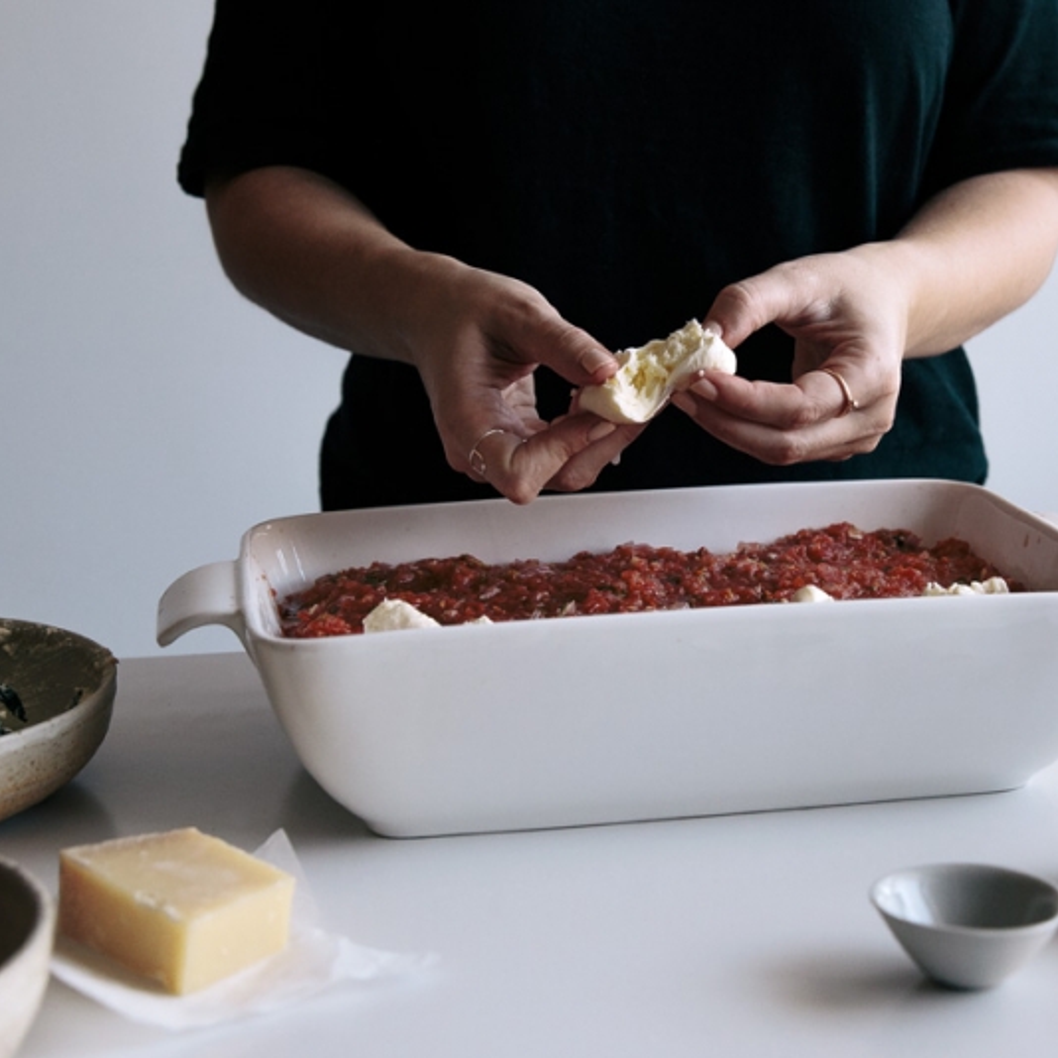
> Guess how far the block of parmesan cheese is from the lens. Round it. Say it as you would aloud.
seventy-seven centimetres
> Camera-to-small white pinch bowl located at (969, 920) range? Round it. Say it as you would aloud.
seventy-nine centimetres
